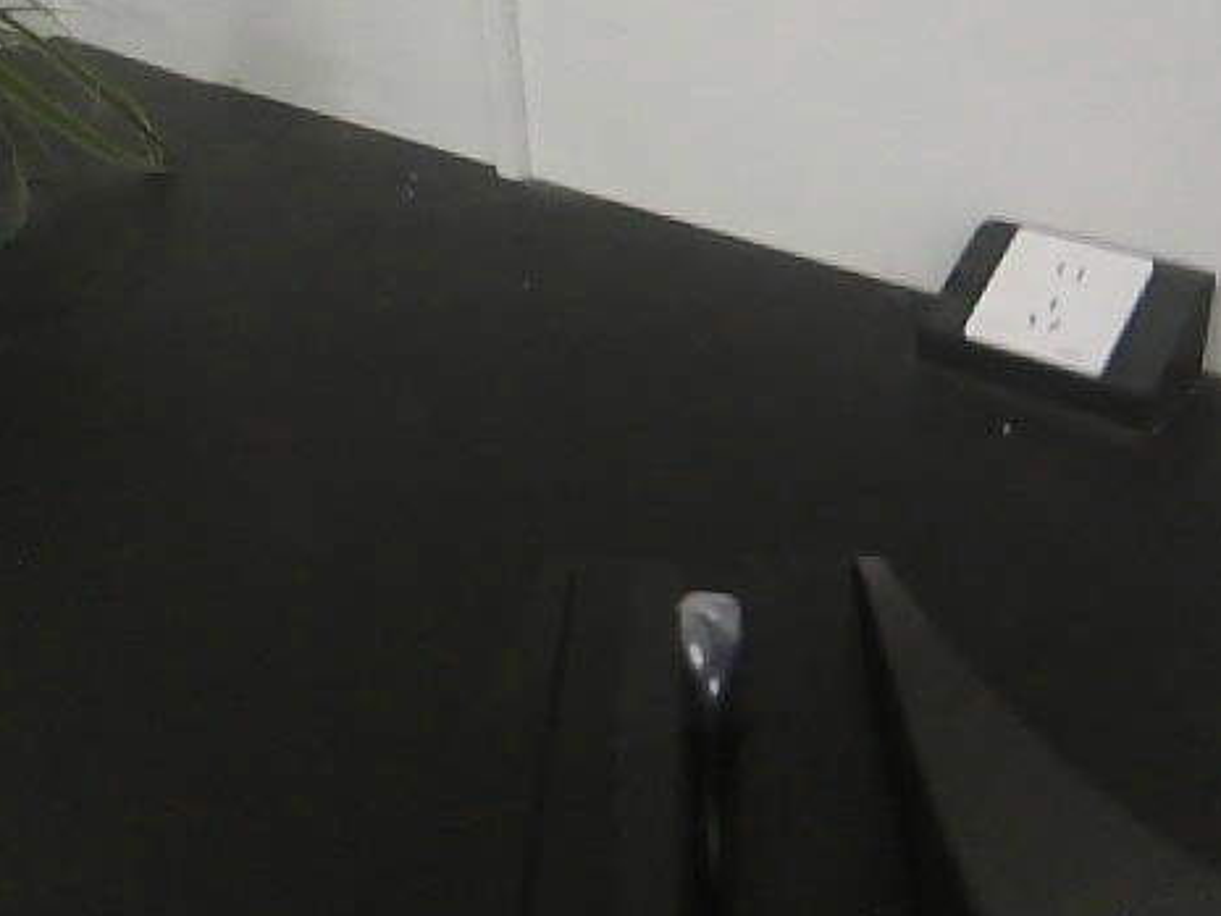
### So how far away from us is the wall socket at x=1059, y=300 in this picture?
Estimated at 77.2 centimeters.

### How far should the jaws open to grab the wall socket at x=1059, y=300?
Around 8.4 centimeters across.

